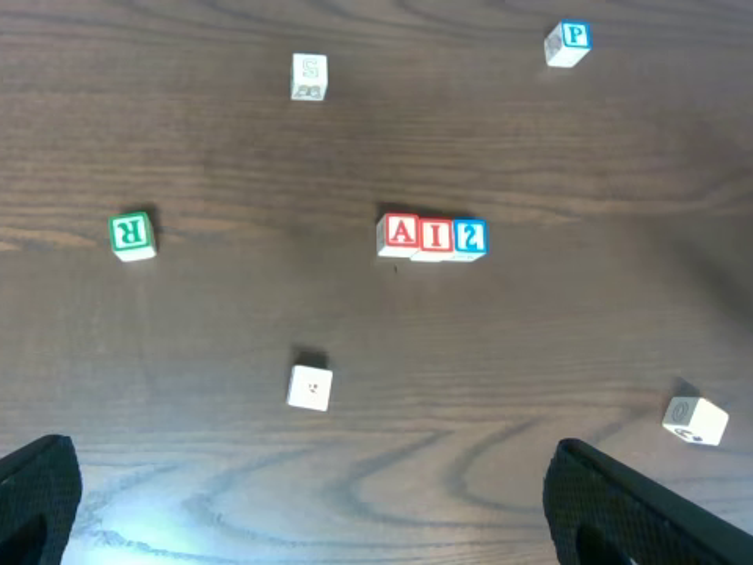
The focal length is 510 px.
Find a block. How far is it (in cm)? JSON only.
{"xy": [697, 418], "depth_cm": 43.1}
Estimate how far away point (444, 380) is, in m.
0.442
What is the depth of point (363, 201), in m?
0.466
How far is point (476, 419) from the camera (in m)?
0.438
